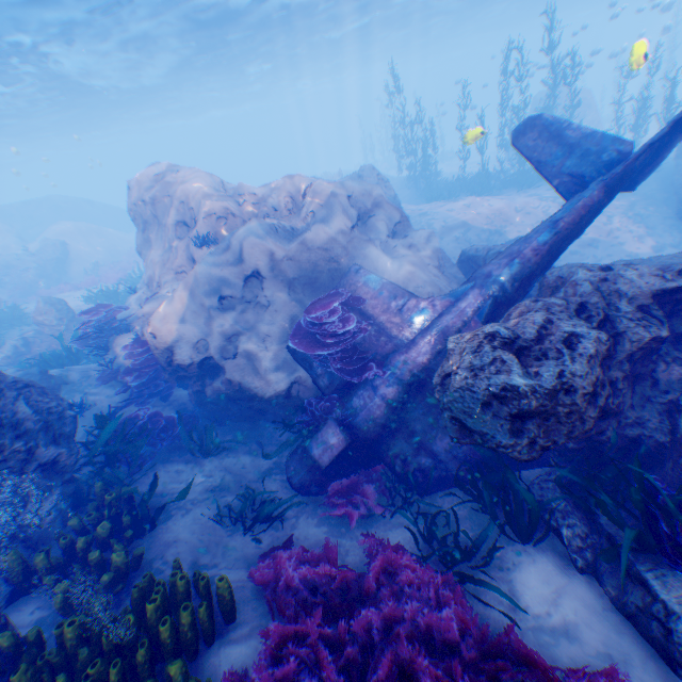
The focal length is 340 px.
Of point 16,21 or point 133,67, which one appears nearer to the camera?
point 16,21

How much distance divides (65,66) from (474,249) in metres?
29.1

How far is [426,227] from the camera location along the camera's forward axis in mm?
15773

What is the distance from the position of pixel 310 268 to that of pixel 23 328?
17.1 m

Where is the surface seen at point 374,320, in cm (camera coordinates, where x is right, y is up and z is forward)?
(70, 43, 708)

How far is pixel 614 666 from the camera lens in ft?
9.31

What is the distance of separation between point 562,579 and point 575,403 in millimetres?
2177

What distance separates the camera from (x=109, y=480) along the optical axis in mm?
6438

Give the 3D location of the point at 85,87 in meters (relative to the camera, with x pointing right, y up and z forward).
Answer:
(-20.30, 20.13, 27.12)

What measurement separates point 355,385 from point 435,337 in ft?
6.12

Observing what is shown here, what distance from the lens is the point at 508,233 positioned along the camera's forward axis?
606 inches

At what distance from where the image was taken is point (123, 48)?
2155 cm

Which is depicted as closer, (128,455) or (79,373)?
(128,455)

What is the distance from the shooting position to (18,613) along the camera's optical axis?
4480 millimetres

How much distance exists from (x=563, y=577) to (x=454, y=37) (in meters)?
60.2

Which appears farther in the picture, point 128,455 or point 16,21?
point 16,21

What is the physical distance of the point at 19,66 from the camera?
20.3 metres

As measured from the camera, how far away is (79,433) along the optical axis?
26.8 feet

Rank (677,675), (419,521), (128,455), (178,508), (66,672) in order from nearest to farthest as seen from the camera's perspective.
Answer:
1. (677,675)
2. (66,672)
3. (419,521)
4. (178,508)
5. (128,455)

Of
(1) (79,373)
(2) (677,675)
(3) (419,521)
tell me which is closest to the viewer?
(2) (677,675)

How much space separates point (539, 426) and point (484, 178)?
21566 millimetres

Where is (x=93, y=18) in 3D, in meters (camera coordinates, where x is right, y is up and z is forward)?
(-12.43, 16.17, 17.11)

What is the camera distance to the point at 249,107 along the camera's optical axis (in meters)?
58.5
